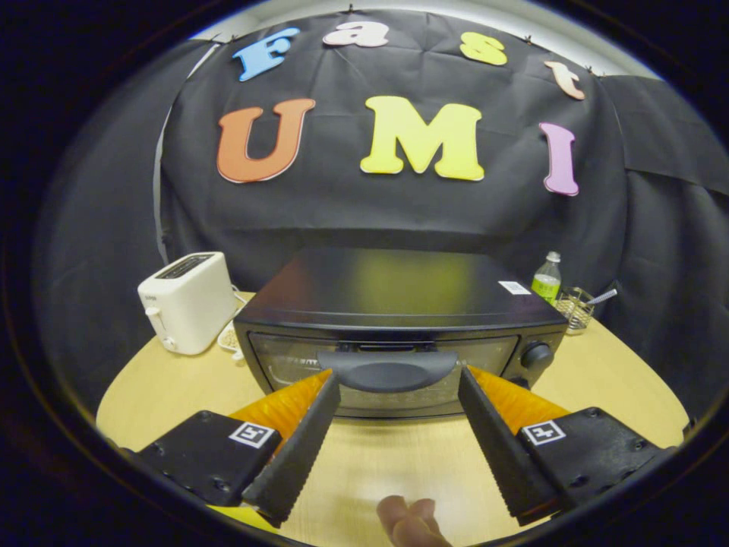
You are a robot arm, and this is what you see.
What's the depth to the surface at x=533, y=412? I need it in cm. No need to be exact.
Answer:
7 cm
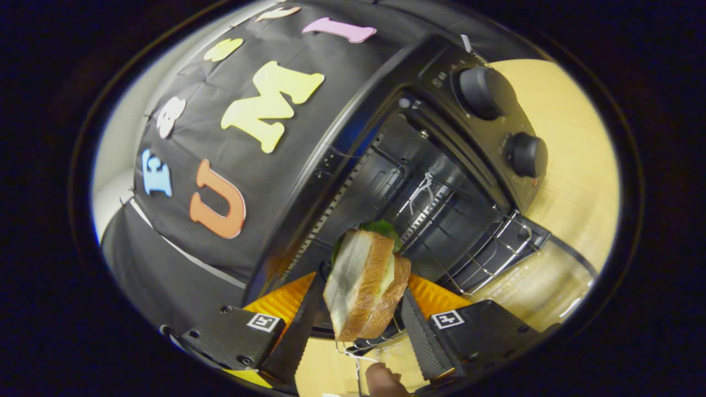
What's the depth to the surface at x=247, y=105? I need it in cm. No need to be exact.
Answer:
44 cm
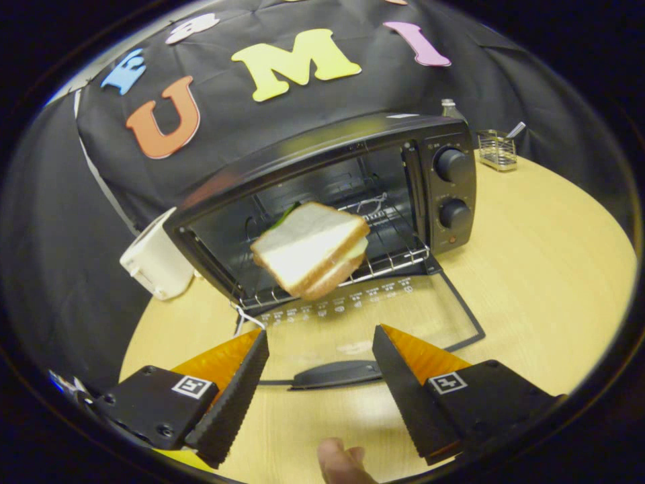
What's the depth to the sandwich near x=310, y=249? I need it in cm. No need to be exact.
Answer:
20 cm
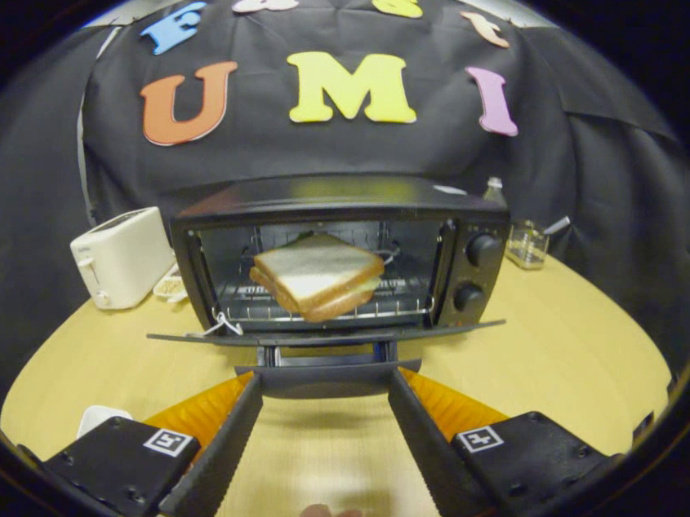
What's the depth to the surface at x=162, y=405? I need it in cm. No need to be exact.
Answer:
19 cm
